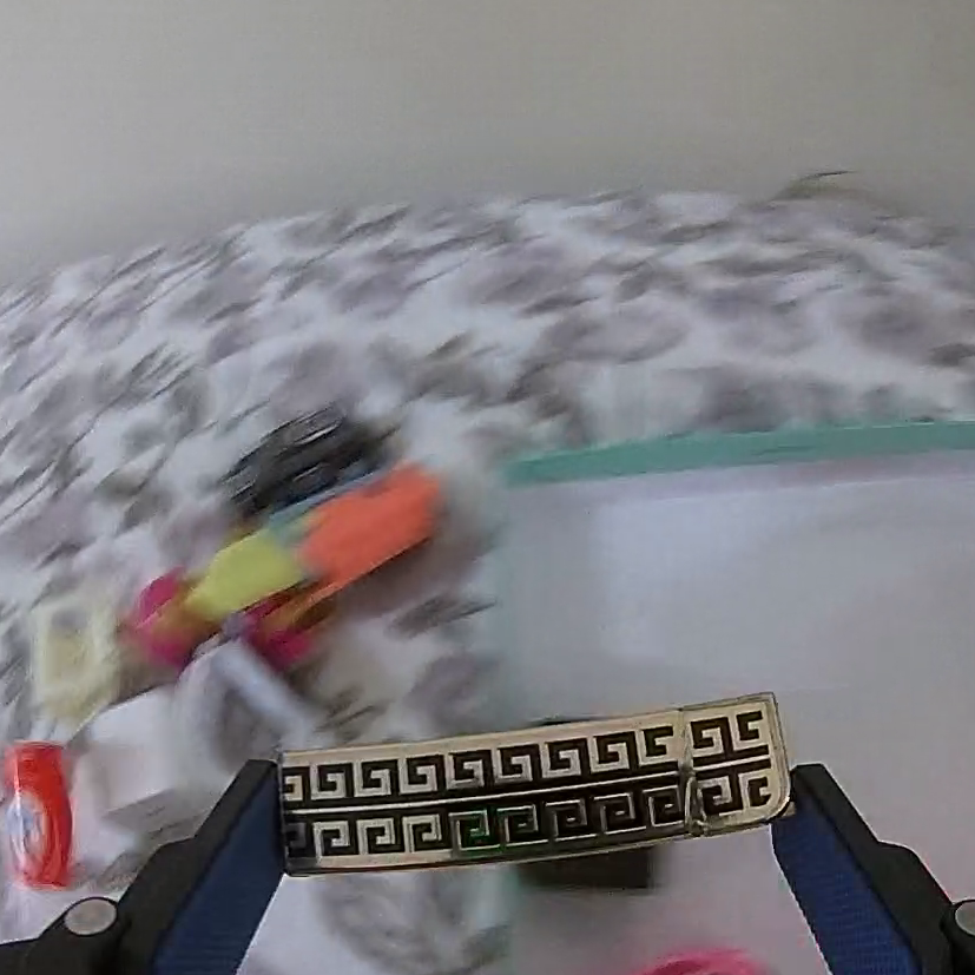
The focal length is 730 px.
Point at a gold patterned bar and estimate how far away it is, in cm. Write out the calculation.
Pixel: (634, 781)
Edges: (526, 728), (543, 859)
Apparent size = √((543 - 526)² + (859 - 728)²) = 132 px
Real size ≈ 1.9 cm
Distance from the camera = focal length · real size / apparent size = 730 · 1.9 / 132 = 10.5 cm
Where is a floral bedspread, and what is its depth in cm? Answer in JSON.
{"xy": [26, 446], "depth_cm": 38.1}
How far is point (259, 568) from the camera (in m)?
0.244
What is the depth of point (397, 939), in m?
0.211
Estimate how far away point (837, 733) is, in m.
0.226
